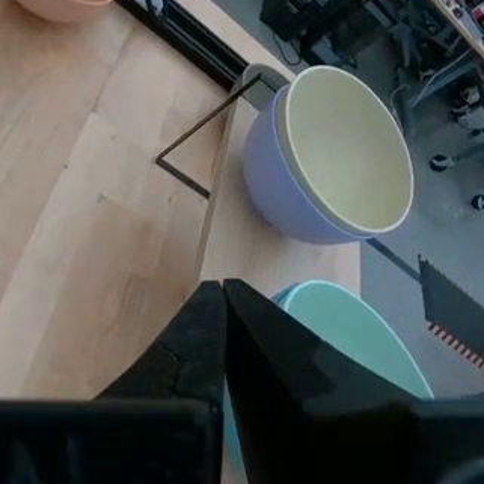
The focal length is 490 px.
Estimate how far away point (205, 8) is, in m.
0.809
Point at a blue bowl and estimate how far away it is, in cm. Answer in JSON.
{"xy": [281, 199], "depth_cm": 39.1}
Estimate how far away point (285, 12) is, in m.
2.880
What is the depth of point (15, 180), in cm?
48.3
